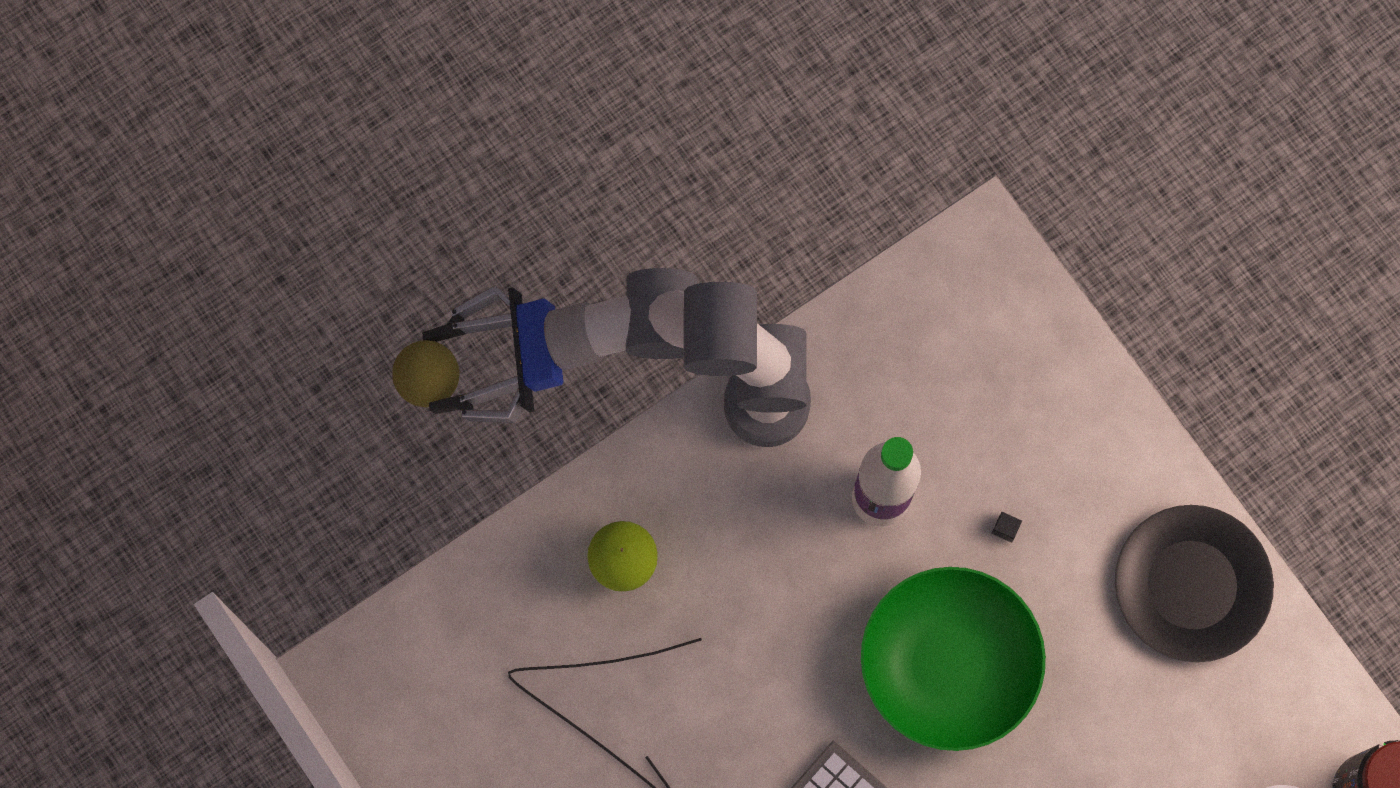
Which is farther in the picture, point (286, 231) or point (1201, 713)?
point (286, 231)

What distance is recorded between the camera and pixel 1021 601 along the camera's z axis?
292.9 cm

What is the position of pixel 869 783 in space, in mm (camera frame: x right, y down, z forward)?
(171, 392, 2919)

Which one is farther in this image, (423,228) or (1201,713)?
(423,228)

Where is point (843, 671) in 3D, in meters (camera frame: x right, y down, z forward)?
(0.146, 0.283, 2.959)

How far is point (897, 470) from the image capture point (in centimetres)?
278.5

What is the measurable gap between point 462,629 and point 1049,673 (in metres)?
0.60

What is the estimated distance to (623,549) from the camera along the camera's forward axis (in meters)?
2.92

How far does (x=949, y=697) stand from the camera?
2950 mm

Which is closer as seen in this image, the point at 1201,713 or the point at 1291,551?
the point at 1201,713

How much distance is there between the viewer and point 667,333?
108.23 inches

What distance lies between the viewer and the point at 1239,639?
2.96m

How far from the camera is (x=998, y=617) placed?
295.7 cm

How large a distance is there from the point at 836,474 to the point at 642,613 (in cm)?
24.7

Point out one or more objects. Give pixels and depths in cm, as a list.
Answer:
- ball [425,373]: 285.1 cm

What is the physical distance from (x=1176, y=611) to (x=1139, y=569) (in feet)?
0.19

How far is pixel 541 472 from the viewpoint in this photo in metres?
3.87

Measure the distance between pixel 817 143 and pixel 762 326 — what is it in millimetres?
1179
